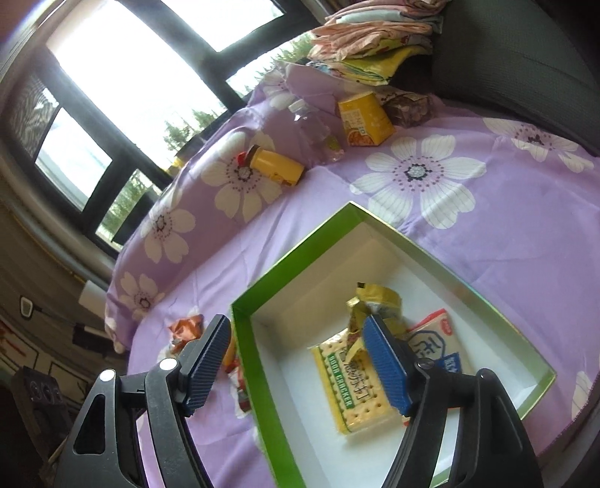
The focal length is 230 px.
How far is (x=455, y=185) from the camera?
0.269m

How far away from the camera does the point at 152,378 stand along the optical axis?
6.2cm

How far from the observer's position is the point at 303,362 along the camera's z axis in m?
0.249

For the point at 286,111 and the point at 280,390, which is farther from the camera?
the point at 286,111

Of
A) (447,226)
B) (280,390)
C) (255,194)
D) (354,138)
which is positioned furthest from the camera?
(255,194)

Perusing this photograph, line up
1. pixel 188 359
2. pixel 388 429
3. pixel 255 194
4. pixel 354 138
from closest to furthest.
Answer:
pixel 188 359 < pixel 388 429 < pixel 354 138 < pixel 255 194

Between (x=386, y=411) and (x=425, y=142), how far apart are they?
0.435 metres

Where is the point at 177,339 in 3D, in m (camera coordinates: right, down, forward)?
(-0.216, 0.147, 0.356)

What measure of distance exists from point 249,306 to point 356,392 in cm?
17.0

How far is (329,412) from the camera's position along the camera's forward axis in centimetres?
19.3

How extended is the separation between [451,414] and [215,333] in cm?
19.3

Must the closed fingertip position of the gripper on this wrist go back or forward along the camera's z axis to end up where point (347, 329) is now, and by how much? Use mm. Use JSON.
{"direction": "forward", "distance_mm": 98}

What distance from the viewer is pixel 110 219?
1.119 m

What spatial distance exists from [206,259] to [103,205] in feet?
3.483

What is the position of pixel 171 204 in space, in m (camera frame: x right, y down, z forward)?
(-0.365, -0.152, 0.582)

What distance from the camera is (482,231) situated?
20.9 cm

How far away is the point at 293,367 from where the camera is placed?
0.829ft

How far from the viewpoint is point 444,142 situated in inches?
12.64

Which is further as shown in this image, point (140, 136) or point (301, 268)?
point (140, 136)

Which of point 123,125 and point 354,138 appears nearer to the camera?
point 354,138

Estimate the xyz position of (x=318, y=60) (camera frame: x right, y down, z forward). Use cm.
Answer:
(5.5, -54.8, 47.3)

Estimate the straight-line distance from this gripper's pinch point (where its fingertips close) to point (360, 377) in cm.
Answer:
10.9

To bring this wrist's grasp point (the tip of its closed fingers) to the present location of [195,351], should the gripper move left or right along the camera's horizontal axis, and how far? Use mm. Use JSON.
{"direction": "left", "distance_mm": 44}

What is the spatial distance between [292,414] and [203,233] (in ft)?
1.740

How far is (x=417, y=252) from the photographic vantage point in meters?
0.180

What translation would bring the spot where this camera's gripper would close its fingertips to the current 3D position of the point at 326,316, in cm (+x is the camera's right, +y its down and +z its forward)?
(3.2, 3.5, 14.3)
